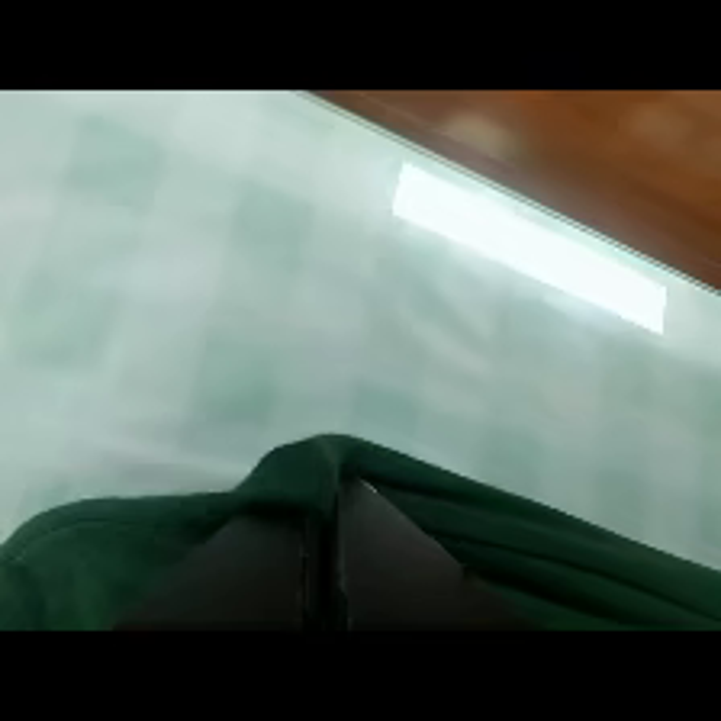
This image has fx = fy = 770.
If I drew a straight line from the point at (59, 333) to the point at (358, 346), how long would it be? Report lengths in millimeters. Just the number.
141

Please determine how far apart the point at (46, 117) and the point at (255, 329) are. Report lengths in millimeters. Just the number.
135

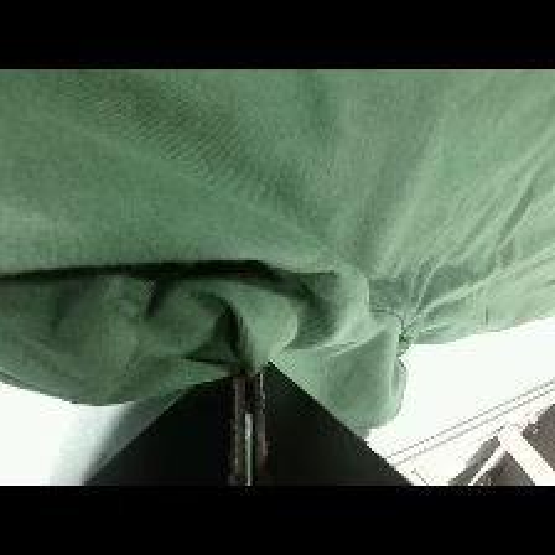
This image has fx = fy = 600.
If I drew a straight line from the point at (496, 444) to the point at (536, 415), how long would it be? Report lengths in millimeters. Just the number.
57

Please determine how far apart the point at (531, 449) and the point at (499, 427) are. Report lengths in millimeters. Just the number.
34

